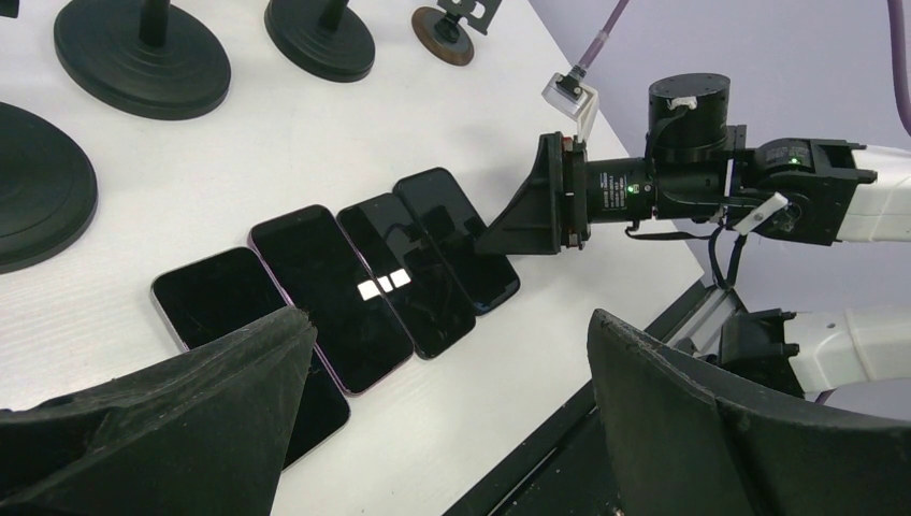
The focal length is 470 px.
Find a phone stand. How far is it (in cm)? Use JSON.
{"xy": [141, 54], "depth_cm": 34.0}
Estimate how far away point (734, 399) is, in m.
0.075
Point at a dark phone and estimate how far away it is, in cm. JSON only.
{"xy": [431, 194], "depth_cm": 46.0}
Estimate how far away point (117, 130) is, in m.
0.325
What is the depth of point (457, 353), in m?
0.409
